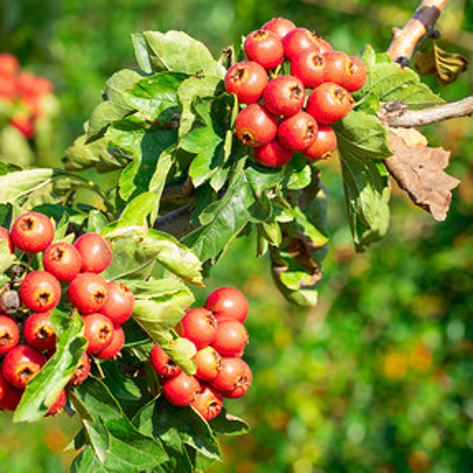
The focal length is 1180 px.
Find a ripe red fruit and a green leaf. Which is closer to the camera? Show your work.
Ripe red fruit: at (246, 81), depth ≈ 39.0 cm
Green leaf: at (53, 369), depth ≈ 34.4 cm
Depths: 34.4 < 39.0
Closer to the camera: green leaf
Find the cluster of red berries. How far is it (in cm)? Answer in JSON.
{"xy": [30, 312], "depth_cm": 36.8}
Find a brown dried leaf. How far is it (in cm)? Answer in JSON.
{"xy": [421, 170], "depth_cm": 40.9}
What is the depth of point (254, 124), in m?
0.387
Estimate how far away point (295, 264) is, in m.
0.484
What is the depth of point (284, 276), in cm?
48.1
